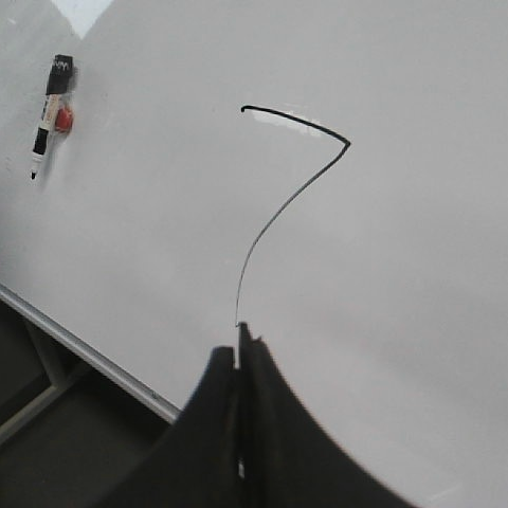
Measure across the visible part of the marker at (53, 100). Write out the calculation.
Actual size ~ 14.4 cm
Edges: (35, 176), (65, 55)
Size in pixels = sqrt((65 - 35)**2 + (176 - 55)**2) = 125 px
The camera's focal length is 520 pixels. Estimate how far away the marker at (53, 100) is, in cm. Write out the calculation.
Depth = focal length * actual size / size in pixels = 520 * 14.4 / 125 = 59.9 cm
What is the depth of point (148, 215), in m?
0.524
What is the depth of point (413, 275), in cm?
38.1
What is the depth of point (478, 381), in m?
0.356
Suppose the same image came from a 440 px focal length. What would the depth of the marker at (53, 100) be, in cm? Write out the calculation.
Depth = focal length * actual size / size in pixels = 440 * 14.4 / 125 = 50.7 cm
